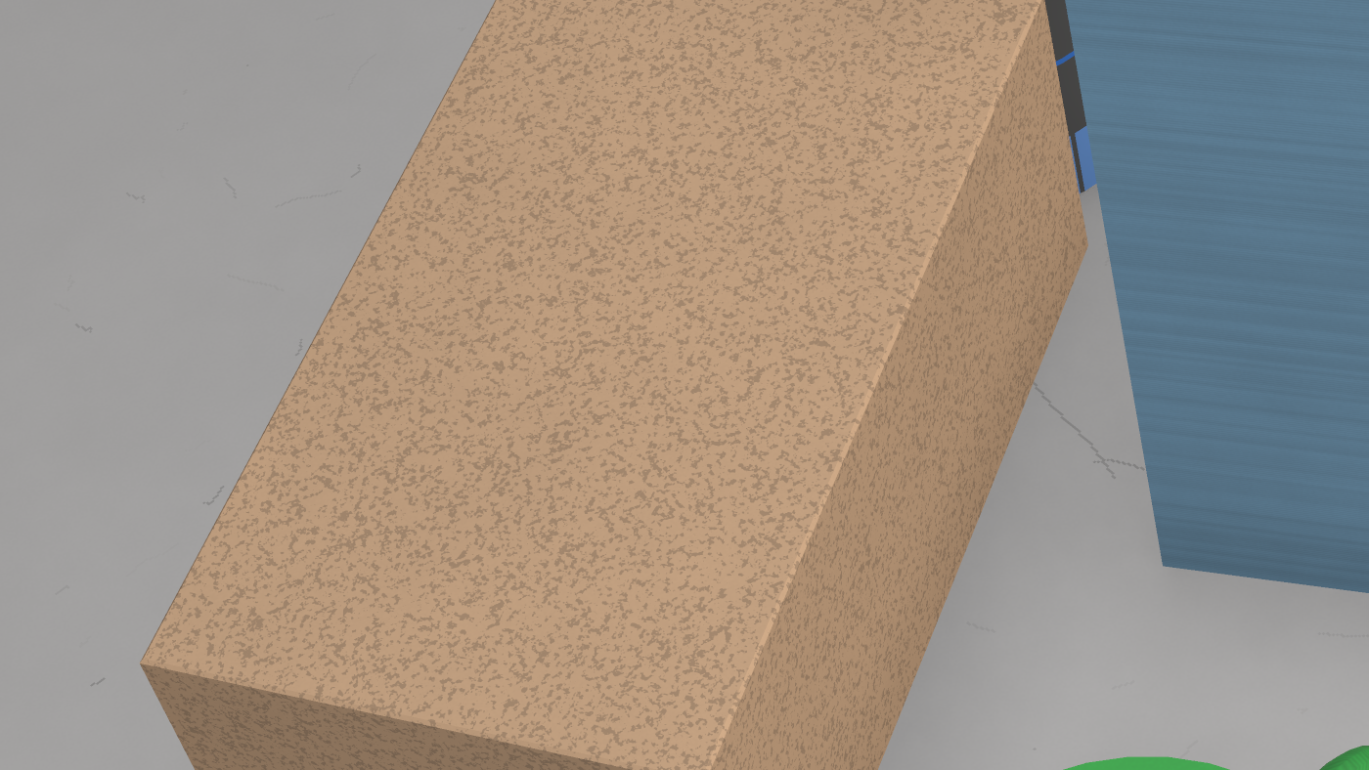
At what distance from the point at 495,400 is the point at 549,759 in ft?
0.310

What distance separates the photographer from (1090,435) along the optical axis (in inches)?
36.68

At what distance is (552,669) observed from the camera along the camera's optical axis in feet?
2.644

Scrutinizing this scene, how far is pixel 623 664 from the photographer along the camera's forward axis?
803 mm

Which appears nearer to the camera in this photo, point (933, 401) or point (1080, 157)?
point (933, 401)

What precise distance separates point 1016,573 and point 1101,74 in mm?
169

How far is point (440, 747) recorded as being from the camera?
81.0 cm

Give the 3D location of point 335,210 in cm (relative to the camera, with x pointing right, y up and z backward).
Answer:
(-9.1, 4.6, -102.8)

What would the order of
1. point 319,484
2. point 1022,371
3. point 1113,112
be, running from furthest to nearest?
point 1022,371
point 319,484
point 1113,112

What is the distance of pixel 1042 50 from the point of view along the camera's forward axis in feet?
2.980

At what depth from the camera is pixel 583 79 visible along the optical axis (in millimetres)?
913

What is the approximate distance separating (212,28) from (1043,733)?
13.37 inches

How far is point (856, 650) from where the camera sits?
2.804 ft

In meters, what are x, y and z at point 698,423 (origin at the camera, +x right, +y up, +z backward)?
(0.003, -0.008, -0.840)

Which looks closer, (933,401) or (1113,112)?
(1113,112)

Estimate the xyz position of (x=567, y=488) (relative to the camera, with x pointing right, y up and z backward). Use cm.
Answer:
(-2.5, -2.2, -83.6)

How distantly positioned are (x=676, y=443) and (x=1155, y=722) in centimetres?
13.0

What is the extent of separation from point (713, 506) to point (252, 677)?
4.03 inches

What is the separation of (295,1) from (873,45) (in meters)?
0.236

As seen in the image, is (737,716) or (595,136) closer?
(737,716)

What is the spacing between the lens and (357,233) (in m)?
1.021

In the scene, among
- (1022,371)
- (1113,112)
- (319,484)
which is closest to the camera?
(1113,112)

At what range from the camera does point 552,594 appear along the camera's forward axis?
81.8cm
